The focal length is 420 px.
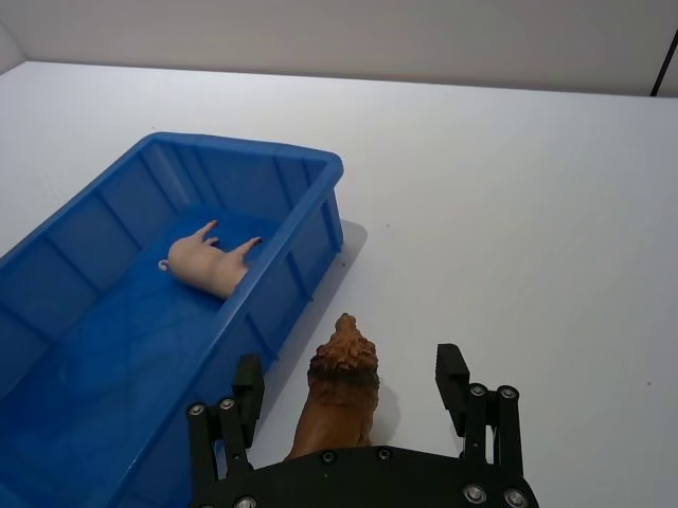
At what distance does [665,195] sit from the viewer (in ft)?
0.961

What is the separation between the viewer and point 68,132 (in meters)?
0.530

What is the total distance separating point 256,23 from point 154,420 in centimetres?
47.8

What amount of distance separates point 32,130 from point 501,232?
23.76 inches

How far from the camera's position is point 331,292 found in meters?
0.291

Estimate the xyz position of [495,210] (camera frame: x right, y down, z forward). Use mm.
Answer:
(120, -34, 314)

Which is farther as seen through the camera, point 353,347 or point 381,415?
point 381,415

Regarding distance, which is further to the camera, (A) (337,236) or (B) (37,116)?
(B) (37,116)

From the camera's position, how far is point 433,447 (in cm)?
21.5

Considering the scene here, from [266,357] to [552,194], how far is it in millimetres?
240

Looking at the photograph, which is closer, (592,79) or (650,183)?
(650,183)

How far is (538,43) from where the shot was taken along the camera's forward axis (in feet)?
1.248

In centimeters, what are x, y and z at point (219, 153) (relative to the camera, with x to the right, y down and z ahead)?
(-8.7, -7.5, 30.8)

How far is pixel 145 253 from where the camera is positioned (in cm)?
34.2

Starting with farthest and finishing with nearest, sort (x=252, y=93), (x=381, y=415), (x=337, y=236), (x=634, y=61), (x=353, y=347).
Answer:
(x=252, y=93)
(x=634, y=61)
(x=337, y=236)
(x=381, y=415)
(x=353, y=347)

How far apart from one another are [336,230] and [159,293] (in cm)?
14.1

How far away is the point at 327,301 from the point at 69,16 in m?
0.661

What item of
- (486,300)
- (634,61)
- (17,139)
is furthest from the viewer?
(17,139)

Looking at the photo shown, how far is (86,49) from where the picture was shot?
669mm

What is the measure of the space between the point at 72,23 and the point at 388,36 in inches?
20.57

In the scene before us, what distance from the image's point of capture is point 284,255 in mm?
228

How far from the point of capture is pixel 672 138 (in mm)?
327

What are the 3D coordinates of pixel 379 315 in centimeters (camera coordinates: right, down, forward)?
(2.8, 4.0, 27.3)
